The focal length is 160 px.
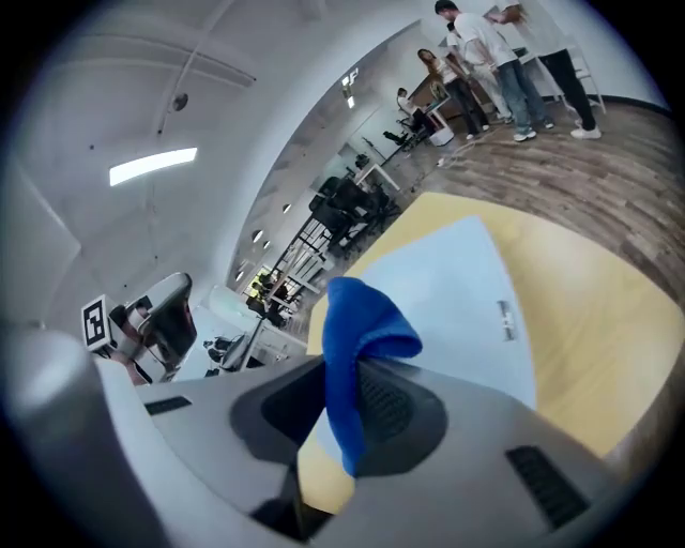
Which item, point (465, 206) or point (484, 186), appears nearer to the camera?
point (465, 206)

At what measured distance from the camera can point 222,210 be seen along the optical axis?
3069 mm

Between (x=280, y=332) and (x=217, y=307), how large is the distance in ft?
13.356

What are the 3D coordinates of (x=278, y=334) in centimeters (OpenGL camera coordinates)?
(-90.6, -79.3, -200.9)

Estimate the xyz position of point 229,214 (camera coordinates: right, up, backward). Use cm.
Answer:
(-269.2, 140.5, -313.3)

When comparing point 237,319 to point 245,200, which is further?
point 237,319

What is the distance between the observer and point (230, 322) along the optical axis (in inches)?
174.47

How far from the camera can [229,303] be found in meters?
4.642

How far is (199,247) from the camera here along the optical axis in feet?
12.416

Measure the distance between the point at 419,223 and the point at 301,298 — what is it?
3951 mm

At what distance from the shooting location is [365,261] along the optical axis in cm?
51.4

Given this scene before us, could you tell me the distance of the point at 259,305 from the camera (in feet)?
15.452

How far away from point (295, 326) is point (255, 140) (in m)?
3.648

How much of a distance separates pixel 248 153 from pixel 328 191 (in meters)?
2.103

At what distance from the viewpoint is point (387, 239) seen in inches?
18.96

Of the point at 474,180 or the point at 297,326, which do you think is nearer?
the point at 474,180

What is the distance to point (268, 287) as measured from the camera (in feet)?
12.296

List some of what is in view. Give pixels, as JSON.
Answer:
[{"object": "cloth", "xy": [359, 332]}]
